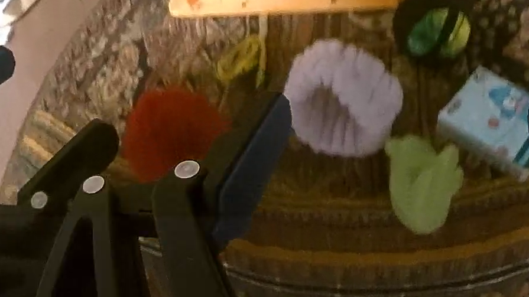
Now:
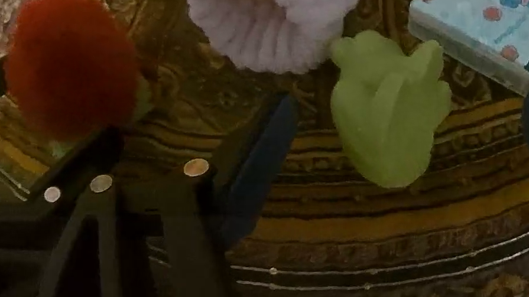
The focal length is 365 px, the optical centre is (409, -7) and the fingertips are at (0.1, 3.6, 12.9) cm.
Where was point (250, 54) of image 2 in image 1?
[325, 143]
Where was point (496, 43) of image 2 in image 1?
[495, 143]
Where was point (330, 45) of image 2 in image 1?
[383, 142]
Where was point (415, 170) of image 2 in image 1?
[437, 223]
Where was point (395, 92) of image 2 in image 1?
[429, 179]
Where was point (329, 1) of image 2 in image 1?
[384, 113]
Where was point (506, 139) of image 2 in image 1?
[499, 204]
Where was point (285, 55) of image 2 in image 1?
[351, 145]
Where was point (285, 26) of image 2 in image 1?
[350, 126]
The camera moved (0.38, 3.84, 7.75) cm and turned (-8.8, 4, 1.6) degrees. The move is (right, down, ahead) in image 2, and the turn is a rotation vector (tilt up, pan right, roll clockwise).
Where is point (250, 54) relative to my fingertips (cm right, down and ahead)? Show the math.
In image 1: (325, 143)
Lens distortion: noticeable, but triangulation still works here
With the camera's turn undone = (325, 143) rotated by (8.8, -4, -1.6) degrees = (306, 85)
Disparity in x = 306 − 250 = 56 px
Pixels from centre = 306 − 409 = -103 px
Depth = (focal length × move right − pixels from centre × move ahead) ÷ disparity = (365 × 0.38 − (-103) × 7.75) ÷ 56 = (138.7 − (-798.25)) ÷ 56 = 936.95 ÷ 56 = 16.7 cm
Right of the camera ≈ -7.9 cm
Down from the camera ≈ 3.0 cm
Offset = (right, down, depth) − fingertips = (-7.9, 3.0, 16.7) − (0.1, 3.6, 12.9) = (-8.0, -0.6, 3.8) cm
Between the fingers? no
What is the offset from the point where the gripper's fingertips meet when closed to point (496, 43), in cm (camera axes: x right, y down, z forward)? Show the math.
In image 1: (495, 143)
Lens distortion: too large to triangulate
Estimated depth ≈ 14.8 cm
Right of the camera = (x − centre x) × depth ÷ focal length = (496 − 409) × 14.8 ÷ 365 = 3.5 cm
Down from the camera = (y − centre y) × depth ÷ focal length = (43 − (-7)) × 14.8 ÷ 365 = 2.0 cm
Offset = (right, down, depth) − fingertips = (3.5, 2.0, 14.8) − (0.1, 3.6, 12.9) = (3.4, -1.6, 1.9) cm
Between the fingers? no
